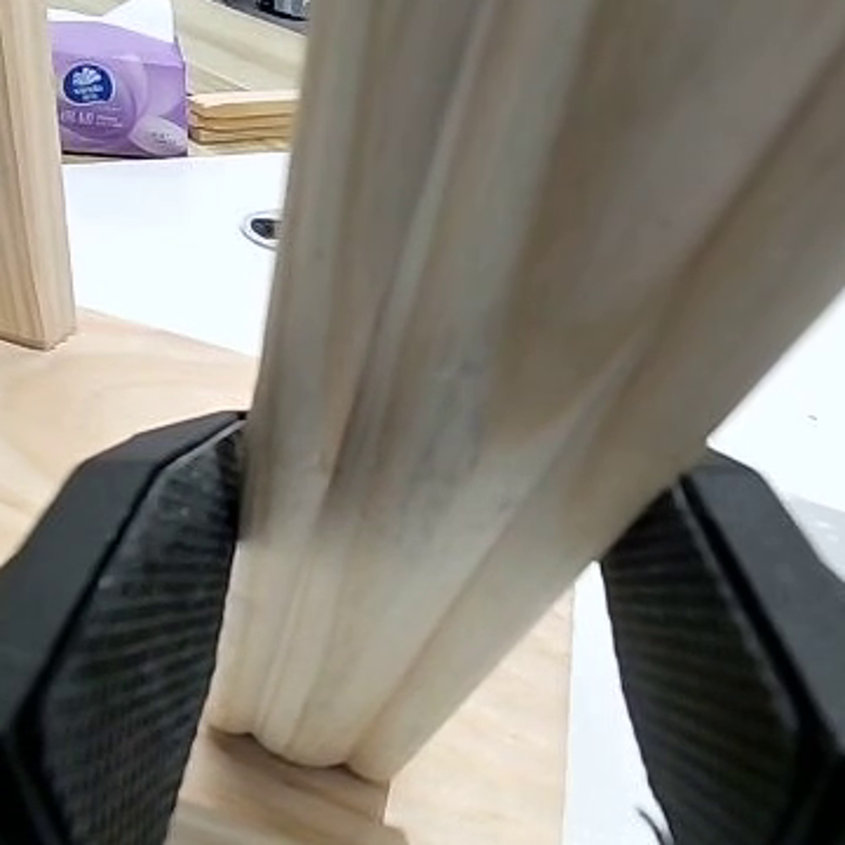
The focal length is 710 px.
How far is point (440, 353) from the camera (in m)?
0.065
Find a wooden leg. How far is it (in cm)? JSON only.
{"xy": [639, 235], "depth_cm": 5.5}
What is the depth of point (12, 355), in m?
0.209
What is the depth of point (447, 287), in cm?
6.1
